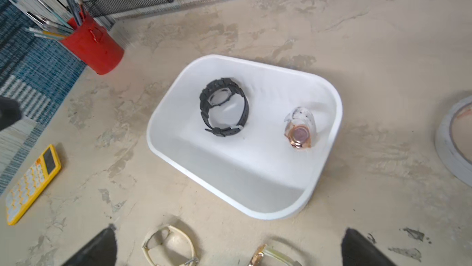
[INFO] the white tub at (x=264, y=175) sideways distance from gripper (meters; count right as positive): +0.04
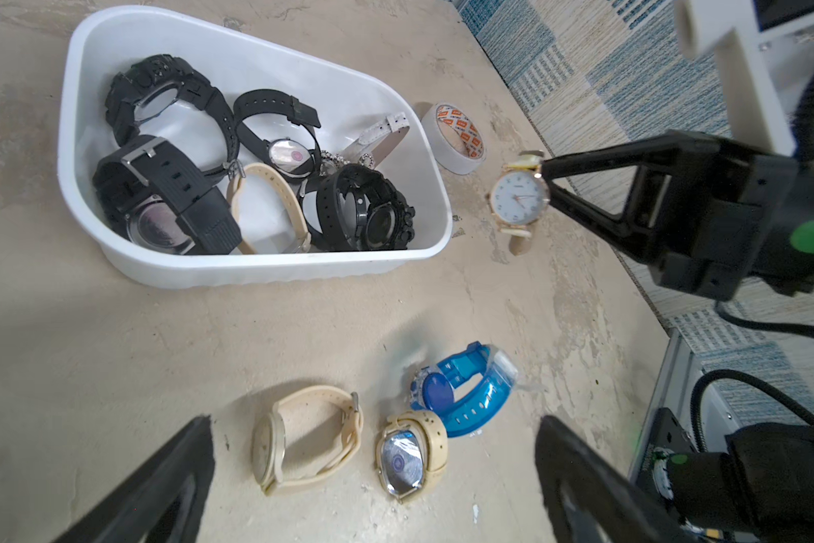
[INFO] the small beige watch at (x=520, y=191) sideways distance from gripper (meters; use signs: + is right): +0.08
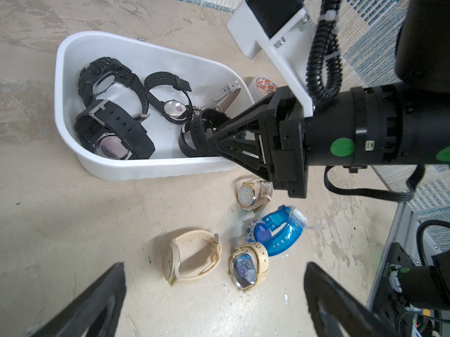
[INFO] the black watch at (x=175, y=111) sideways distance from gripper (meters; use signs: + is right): -0.06
